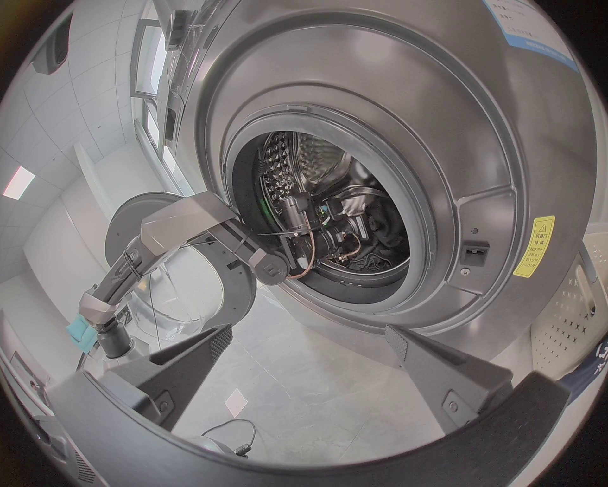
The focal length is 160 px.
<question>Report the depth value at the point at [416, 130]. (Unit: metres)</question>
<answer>0.076</answer>
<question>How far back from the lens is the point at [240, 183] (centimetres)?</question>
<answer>25.7</answer>
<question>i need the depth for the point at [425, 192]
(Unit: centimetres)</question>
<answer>9.6</answer>
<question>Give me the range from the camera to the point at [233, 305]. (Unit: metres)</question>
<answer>0.408</answer>
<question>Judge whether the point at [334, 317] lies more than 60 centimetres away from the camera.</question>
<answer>no</answer>
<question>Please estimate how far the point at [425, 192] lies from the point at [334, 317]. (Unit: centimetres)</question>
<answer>30.8</answer>
